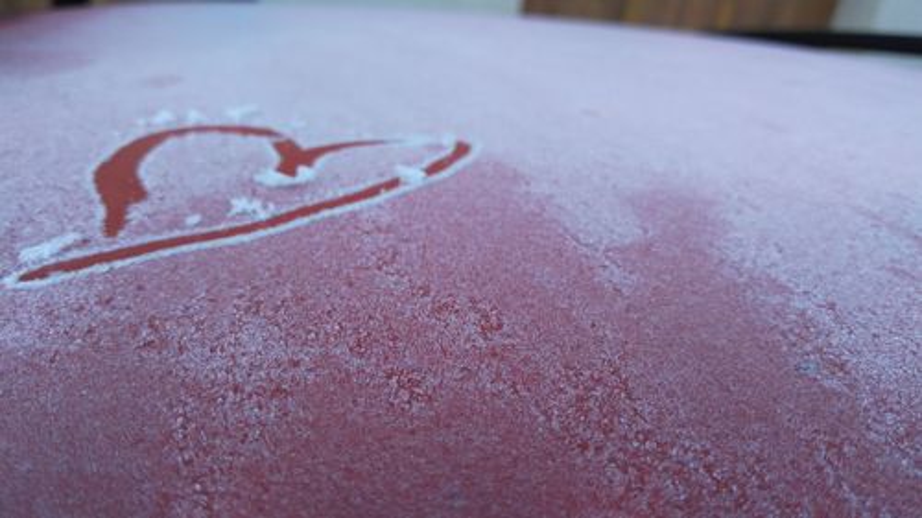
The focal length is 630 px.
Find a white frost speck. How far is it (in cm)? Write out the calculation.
Pixel: (286, 179)
Endpoints: (255, 179), (316, 174)
Apparent size = sqrt((316 - 255)**2 + (179 - 174)**2) = 61 px
True size ~ 1.8 cm
Depth = focal length * true size / apparent size = 630 * 1.8 / 61 = 18.6 cm
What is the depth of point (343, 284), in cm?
14.1
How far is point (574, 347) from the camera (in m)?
0.130
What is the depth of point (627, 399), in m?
0.121
